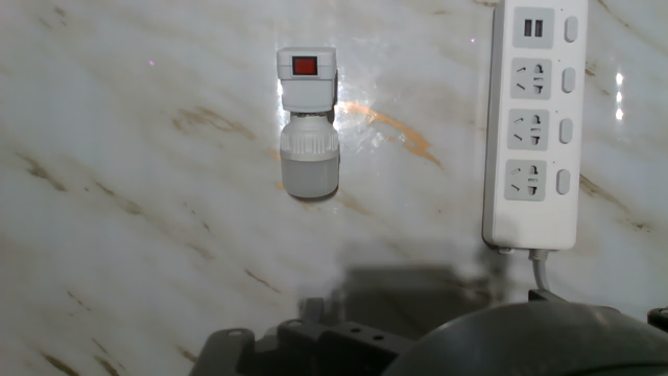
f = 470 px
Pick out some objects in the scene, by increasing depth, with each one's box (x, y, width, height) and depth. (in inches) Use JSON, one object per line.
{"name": "white plug socket adapter", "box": [277, 48, 62, 150], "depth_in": 14.7}
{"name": "white power strip", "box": [483, 0, 105, 250], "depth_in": 15.5}

